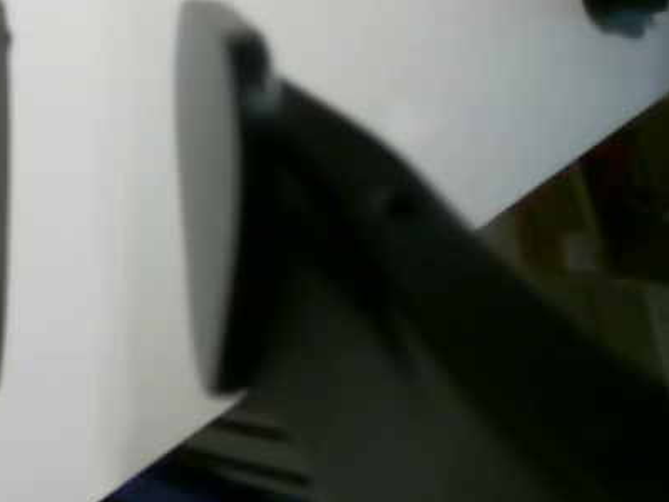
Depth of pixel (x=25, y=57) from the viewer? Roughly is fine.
~28 cm
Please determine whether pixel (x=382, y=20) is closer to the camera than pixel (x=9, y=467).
No
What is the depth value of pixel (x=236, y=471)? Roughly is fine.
~63 cm
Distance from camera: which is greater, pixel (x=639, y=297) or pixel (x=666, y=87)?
Pixel (x=639, y=297)
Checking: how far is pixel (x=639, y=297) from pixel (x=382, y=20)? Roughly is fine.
~203 cm
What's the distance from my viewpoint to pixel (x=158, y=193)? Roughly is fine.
~33 cm
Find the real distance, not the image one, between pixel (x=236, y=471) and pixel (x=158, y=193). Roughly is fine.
~34 cm
